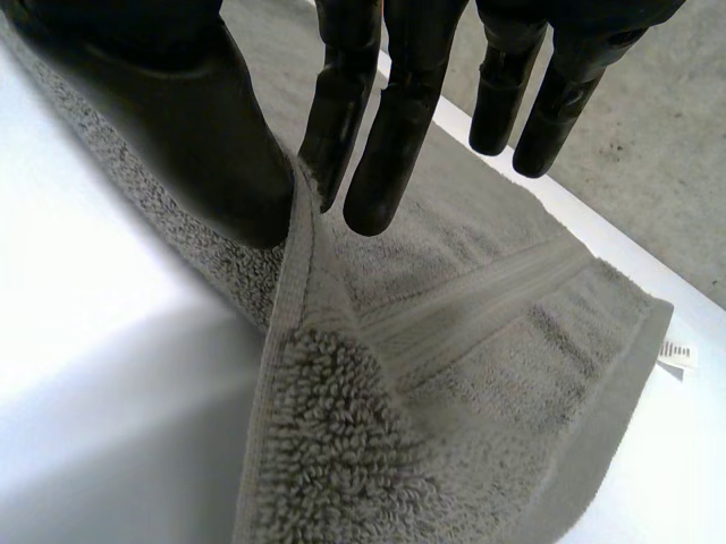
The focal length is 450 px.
The camera is separated from pixel (673, 297) by 48.6 cm.
The camera is separated from pixel (650, 43) by 51.9 cm.
The camera is separated from pixel (480, 34) by 63.8 cm.
The camera is separated from pixel (706, 269) by 52.7 cm.
The camera is separated from pixel (692, 263) by 53.5 cm.
The camera is separated from pixel (686, 130) by 51.4 cm.
distance from pixel (480, 34) to pixel (673, 297) is roughly 43.4 cm
Pixel (692, 263) lies at a distance from pixel (706, 253) of about 1.8 cm.
